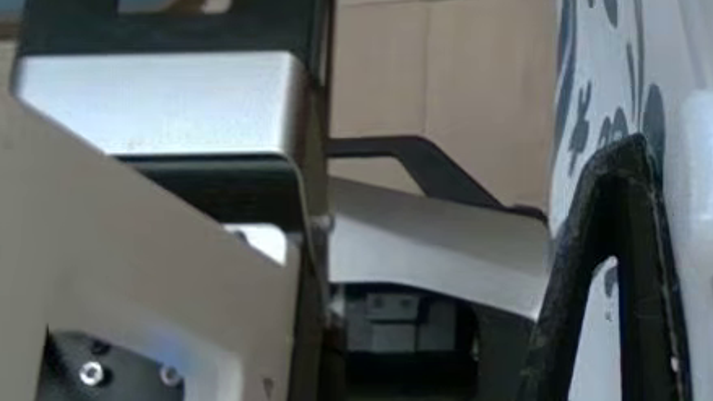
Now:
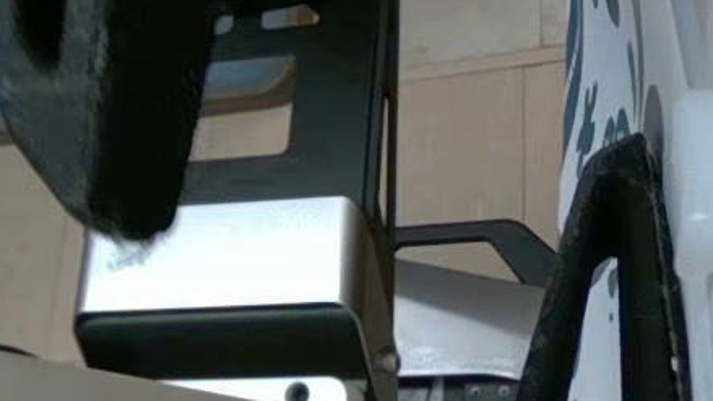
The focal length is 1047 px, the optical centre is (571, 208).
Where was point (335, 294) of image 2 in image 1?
[277, 145]
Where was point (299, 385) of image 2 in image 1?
[237, 231]
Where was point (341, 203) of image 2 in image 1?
[287, 59]
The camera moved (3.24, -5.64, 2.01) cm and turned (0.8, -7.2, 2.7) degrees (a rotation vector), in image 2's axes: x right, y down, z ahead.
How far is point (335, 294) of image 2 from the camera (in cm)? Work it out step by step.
Match in image 1: (277, 145)
Lens distortion: small
Corrected for the turn = (277, 145) rotated by (-0.8, 7.2, -2.7) degrees = (413, 172)
Parallax in y = 172 − 294 = -122 px
Pixels from centre = 172 − 208 = -36 px
Depth = (focal length × move down − pixels from centre × move ahead) / parallax = (1047 × (-5.64) − (-36) × 2.01) / (-122) = (-5905.08 − (-72.36)) / (-122) = -5832.72 / (-122) = 47.8 cm
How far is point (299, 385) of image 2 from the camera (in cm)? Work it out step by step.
Match in image 1: (237, 231)
Lens distortion: small
Corrected for the turn = (237, 231) rotated by (-0.8, 7.2, -2.7) degrees = (379, 257)
Parallax in y = 257 − 385 = -128 px
Pixels from centre = 257 − 208 = 49 px
Depth = (focal length × move down − pixels from centre × move ahead) / parallax = (1047 × (-5.64) − 49 × 2.01) / (-128) = (-5905.08 − 98.49) / (-128) = -6003.57 / (-128) = 46.9 cm
